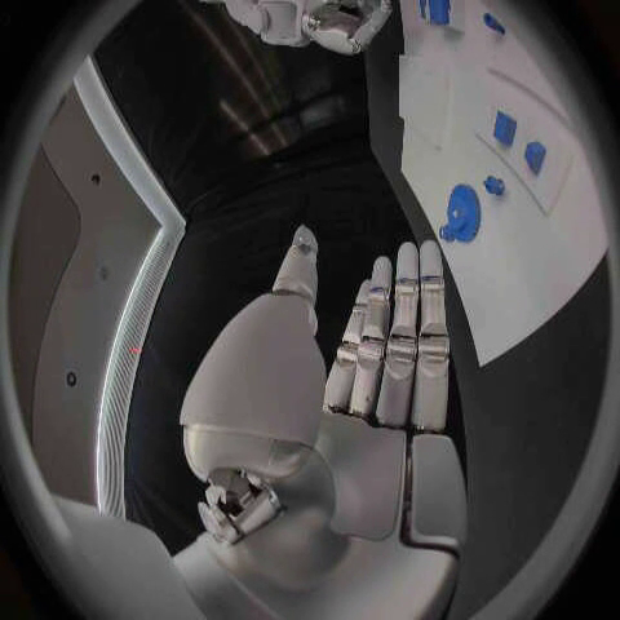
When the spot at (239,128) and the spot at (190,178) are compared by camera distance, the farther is the spot at (190,178).
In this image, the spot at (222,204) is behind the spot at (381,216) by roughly 68 centimetres.
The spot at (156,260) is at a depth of 143 centimetres.
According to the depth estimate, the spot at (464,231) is 15 centimetres from the camera.
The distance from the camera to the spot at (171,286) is 140 centimetres.
